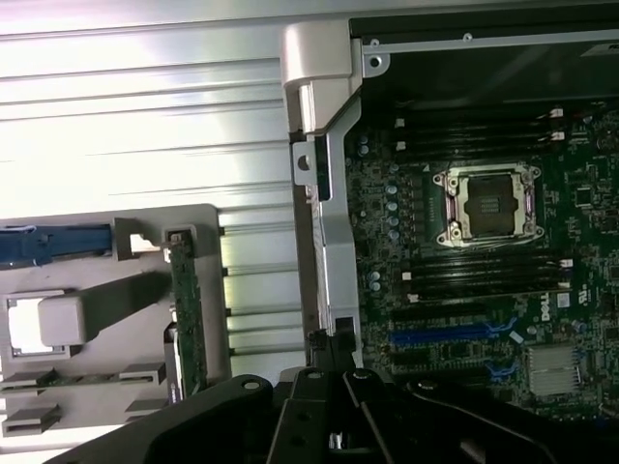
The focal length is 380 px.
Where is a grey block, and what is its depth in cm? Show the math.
Pixel: (33, 420)
Edges: (30, 409), (32, 434)
Size in the image = √((32 - 30)² + (434 - 409)²) = 25 px
True size ≈ 2.4 cm
Depth = focal length · true size / size in the image = 380 · 2.4 / 25 = 36.5 cm
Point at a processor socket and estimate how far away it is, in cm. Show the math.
Pixel: (490, 197)
Edges: (446, 208), (533, 202)
Size in the image = √((533 - 446)² + (208 - 202)²) = 87 px
True size ≈ 8.3 cm
Depth = focal length · true size / size in the image = 380 · 8.3 / 87 = 36.3 cm
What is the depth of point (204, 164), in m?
0.368
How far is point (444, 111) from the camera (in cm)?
34.9
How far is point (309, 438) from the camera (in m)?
0.076
